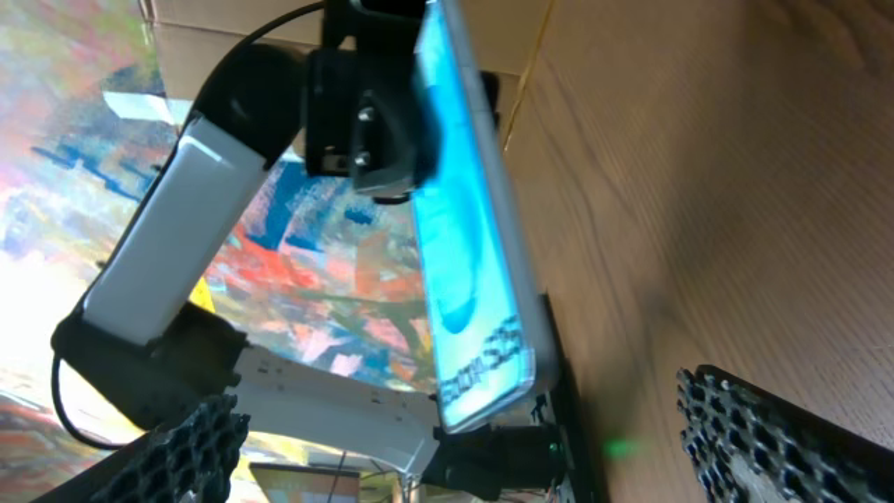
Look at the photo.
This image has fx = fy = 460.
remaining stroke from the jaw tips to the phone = 2.2 centimetres
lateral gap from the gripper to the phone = right 1.3 centimetres
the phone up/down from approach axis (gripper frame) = up 0.2 centimetres
